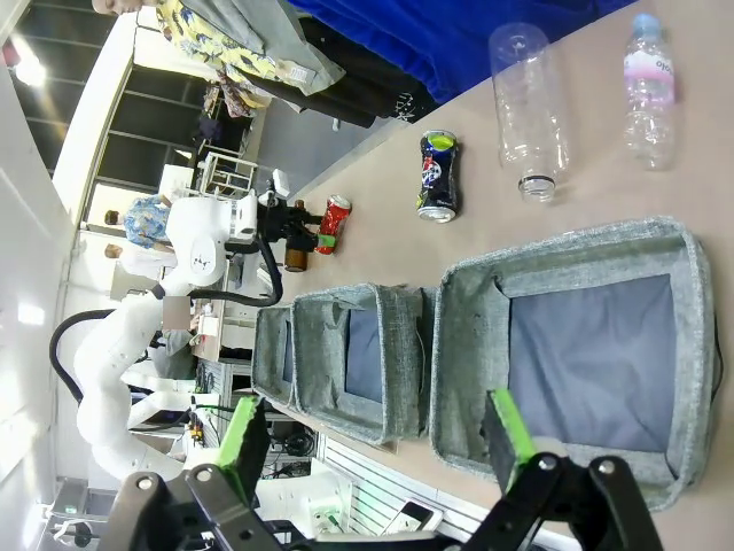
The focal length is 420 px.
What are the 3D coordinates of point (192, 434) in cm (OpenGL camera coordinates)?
(-123.7, -106.7, -260.5)

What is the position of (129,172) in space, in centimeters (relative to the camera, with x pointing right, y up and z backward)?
(-368.1, 169.9, -549.8)

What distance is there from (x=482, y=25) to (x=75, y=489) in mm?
6379

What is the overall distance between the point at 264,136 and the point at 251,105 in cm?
299.7

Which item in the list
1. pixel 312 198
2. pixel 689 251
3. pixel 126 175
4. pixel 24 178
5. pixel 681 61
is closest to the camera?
pixel 689 251

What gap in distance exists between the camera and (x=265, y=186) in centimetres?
491.2

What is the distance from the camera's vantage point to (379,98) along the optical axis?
1363 millimetres

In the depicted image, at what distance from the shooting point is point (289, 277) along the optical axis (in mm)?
1131

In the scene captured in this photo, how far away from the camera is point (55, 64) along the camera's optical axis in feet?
13.152

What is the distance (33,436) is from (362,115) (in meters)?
4.902

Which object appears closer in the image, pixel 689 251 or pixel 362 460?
pixel 689 251

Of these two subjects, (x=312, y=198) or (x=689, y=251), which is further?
(x=312, y=198)

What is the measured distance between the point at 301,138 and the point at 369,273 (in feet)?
12.089

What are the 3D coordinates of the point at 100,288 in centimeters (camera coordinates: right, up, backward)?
(-380.5, -8.2, -504.4)

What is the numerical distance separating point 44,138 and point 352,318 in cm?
583.5

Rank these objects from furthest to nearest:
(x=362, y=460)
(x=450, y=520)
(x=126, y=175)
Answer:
(x=126, y=175), (x=362, y=460), (x=450, y=520)

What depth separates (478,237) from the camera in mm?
540

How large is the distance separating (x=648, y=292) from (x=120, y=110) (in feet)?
23.488

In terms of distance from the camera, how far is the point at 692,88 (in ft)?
0.942

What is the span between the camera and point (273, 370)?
1068mm

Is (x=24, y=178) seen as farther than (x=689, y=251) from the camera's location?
Yes

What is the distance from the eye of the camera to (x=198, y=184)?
5.132m

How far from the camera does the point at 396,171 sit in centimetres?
74.4
